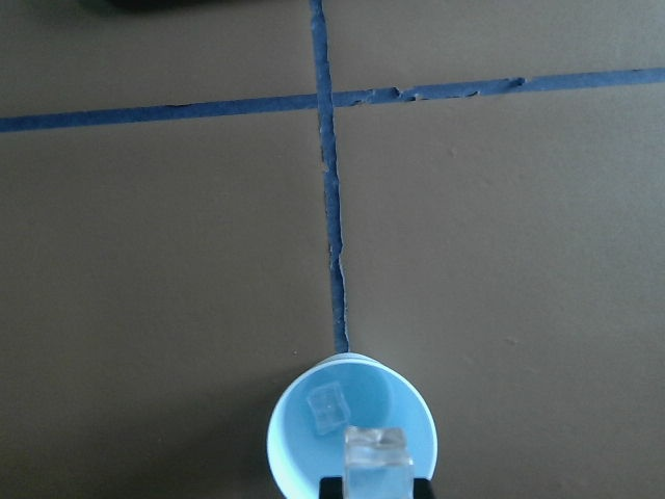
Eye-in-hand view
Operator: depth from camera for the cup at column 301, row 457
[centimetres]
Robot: 27.0 centimetres
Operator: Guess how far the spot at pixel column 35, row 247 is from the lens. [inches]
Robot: 12.3 inches
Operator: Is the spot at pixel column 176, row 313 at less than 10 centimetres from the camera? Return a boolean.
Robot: false
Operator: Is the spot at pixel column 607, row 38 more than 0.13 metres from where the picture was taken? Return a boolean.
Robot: true
